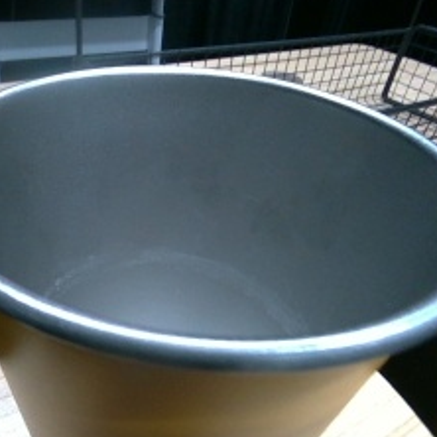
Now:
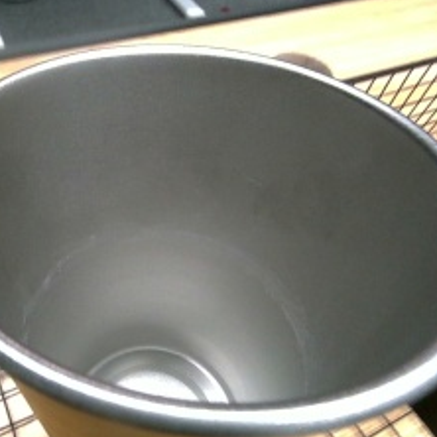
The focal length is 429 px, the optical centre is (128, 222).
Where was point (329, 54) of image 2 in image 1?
[297, 71]
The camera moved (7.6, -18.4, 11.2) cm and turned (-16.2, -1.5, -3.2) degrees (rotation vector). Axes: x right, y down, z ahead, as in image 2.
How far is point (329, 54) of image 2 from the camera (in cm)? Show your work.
Match in image 1: (297, 71)
Lens distortion: small
Without the rotation = (297, 71) rotated by (16.2, 1.5, 3.2) degrees = (351, -75)
Disparity in y = -75 − 54 = -129 px
Pixels from centre = -75 − 222 = -297 px
Depth = (focal length × move down − pixels from centre × move ahead) ÷ disparity = (429 × (-18.4) − (-297) × 11.2) ÷ (-129) = (-7893.6 − (-3326.4)) ÷ (-129) = -4567.2 ÷ (-129) = 35.4 cm
